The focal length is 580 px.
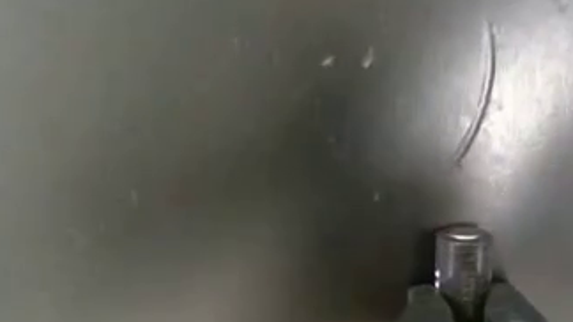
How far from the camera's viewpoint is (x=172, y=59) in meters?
0.097

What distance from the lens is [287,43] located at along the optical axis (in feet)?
0.308

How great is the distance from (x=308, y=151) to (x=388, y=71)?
19mm

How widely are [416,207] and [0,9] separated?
7.2 cm

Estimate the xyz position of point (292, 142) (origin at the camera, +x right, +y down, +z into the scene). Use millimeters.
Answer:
(1, -3, 98)

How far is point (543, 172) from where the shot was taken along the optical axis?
3.62 inches

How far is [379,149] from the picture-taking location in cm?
9.6

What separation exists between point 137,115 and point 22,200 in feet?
0.083

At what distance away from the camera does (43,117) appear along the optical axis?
0.101 meters

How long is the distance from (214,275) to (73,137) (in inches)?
1.28

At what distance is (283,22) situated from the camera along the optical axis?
93mm

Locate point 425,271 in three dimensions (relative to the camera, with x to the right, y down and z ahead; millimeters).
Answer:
(25, 20, 100)

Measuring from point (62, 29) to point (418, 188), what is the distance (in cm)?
6.1

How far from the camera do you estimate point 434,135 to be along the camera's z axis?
94mm

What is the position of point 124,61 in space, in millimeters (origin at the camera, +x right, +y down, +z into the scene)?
(-25, -15, 98)

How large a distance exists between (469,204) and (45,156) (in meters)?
0.071

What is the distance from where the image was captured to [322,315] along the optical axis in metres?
0.104

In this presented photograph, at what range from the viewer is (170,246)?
10.4 centimetres
